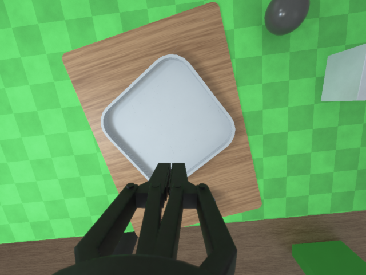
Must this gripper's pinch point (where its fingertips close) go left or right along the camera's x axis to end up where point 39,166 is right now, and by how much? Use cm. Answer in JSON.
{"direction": "left", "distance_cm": 32.4}

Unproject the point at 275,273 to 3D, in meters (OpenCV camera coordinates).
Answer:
(0.814, 1.189, 1.376)

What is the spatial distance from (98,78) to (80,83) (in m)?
0.04

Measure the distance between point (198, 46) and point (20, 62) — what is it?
1.182 ft

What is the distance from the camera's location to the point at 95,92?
1.069 ft

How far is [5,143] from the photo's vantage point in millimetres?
354

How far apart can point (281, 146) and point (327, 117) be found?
11.1cm

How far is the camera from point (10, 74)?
1.059 ft

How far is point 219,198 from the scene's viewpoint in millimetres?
375

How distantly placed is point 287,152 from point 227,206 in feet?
0.61

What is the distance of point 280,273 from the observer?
1.37 meters

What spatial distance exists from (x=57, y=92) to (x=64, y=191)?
0.751 ft

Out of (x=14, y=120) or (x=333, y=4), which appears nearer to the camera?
(x=333, y=4)

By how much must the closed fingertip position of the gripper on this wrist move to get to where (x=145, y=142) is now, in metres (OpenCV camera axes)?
(-0.072, -0.016, 0.210)

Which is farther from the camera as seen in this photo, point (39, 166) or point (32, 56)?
point (39, 166)

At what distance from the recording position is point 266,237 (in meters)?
1.30

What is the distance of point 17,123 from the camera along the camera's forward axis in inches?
13.56

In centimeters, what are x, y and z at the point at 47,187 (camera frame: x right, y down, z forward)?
(-32.4, 12.0, 37.6)

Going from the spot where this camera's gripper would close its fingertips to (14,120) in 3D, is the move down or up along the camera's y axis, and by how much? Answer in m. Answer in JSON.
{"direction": "up", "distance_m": 0.063}

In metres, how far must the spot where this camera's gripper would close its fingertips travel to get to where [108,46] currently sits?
0.30

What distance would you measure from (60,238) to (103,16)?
5.678 ft

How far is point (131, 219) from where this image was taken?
390 mm

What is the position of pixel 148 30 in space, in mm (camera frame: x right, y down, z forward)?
(-66, -204, 301)

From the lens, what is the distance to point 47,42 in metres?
0.31
